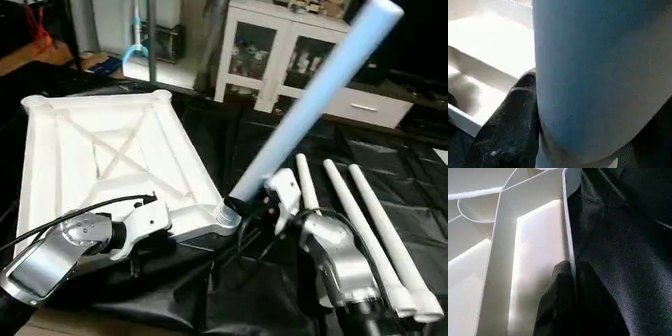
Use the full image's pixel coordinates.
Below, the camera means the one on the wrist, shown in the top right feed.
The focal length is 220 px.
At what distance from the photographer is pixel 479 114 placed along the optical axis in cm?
23.5

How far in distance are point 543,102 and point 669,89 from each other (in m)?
0.04

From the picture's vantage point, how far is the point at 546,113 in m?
0.08

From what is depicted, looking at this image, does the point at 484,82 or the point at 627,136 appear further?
the point at 484,82

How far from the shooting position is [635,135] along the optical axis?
8.0 centimetres

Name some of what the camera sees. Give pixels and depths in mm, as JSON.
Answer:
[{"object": "tube", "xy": [612, 42], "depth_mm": 50}]

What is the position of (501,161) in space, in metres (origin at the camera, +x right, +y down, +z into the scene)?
(-0.016, 0.021, 0.060)

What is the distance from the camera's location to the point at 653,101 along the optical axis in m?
0.07

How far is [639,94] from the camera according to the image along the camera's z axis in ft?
0.20

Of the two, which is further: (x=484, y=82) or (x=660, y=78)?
(x=484, y=82)

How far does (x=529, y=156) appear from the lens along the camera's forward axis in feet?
0.22

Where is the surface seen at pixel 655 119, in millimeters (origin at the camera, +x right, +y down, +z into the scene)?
(31, 12, 73)

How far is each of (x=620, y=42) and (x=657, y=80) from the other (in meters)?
0.02

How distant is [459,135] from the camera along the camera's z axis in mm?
216

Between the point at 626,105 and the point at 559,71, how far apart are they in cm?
2.2

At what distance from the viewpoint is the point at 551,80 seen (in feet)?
0.22

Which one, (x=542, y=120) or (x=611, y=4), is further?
(x=542, y=120)

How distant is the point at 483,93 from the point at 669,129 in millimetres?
225
